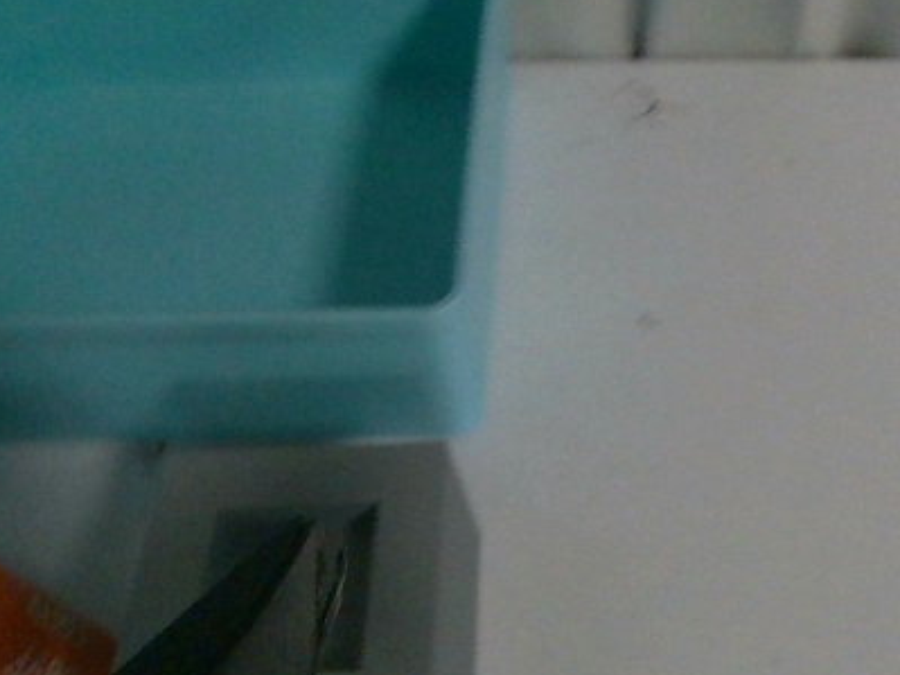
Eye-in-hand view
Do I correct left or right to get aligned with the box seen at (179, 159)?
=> The box seen at (179, 159)? left.
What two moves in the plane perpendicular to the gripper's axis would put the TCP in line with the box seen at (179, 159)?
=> Shift 216mm left and 89mm down.
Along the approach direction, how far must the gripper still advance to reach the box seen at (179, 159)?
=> 367mm more.
